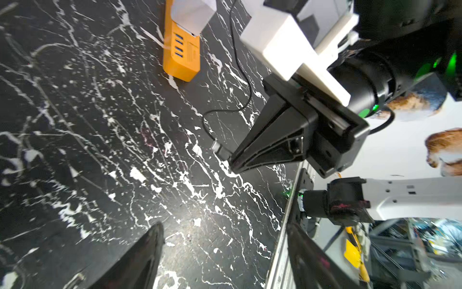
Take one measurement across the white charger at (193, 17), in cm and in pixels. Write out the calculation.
True size ≈ 6.0 cm
Edges: (171, 17), (211, 17)
Apparent size = 211 − 171 = 40 px
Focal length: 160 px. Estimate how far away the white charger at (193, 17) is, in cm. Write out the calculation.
Distance = focal length × true size ÷ apparent size = 160 × 6.0 ÷ 40 = 24.0 cm
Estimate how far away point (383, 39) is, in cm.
12.8
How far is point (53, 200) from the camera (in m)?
0.145
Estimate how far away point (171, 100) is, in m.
0.248
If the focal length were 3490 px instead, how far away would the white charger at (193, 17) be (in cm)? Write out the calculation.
Distance = focal length × true size ÷ apparent size = 3490 × 6.0 ÷ 40 = 523.5 cm
